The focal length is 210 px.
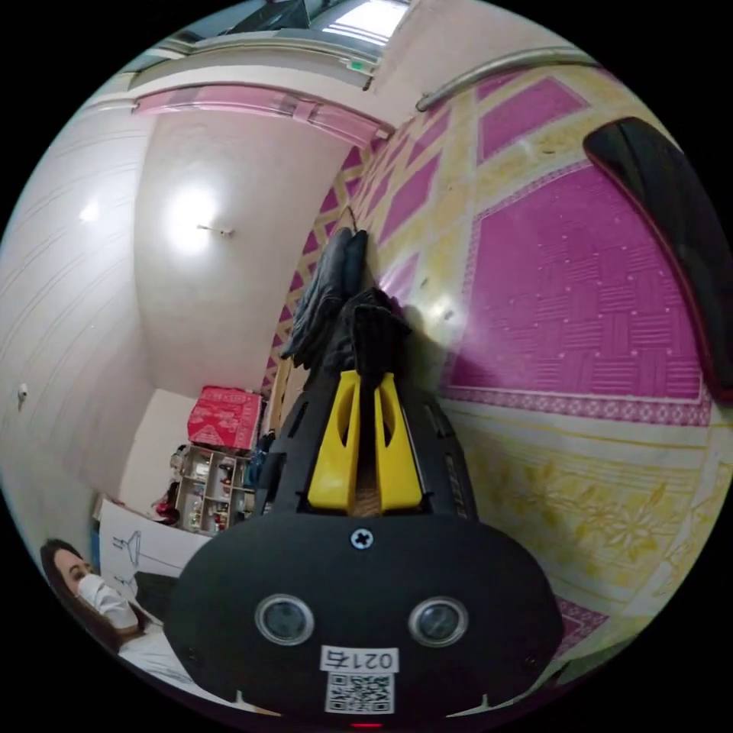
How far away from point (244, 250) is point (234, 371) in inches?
81.23

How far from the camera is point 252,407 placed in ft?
11.164

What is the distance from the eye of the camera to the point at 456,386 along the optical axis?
16.7 cm

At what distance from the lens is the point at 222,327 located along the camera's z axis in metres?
2.558

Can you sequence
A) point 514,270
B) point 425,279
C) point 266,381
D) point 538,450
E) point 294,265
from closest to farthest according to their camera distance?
point 538,450 < point 514,270 < point 425,279 < point 294,265 < point 266,381

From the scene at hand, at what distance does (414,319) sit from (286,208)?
7.195 ft

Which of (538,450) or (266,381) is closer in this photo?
(538,450)

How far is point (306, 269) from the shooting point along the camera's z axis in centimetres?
213.8

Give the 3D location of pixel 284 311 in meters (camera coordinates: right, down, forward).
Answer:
(-1.041, -0.767, 2.521)

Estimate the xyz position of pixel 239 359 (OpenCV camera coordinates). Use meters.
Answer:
(-2.017, -0.218, 3.040)

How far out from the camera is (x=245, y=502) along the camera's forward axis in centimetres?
276.4

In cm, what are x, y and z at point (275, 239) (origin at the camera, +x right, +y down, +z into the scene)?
(-94.6, -137.1, 184.3)

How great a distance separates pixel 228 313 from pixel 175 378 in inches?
84.41

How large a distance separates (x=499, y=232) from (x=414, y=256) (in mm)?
154

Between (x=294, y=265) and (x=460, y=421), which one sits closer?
(x=460, y=421)

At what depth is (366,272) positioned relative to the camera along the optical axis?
493 millimetres

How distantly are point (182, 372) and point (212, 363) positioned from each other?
81.0cm

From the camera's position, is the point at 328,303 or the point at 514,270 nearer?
the point at 514,270

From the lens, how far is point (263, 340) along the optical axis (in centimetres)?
283.0

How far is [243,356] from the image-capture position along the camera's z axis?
2999 millimetres

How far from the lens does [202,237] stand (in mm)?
1638

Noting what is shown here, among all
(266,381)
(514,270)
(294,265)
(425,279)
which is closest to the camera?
(514,270)

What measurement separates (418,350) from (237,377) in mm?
3871
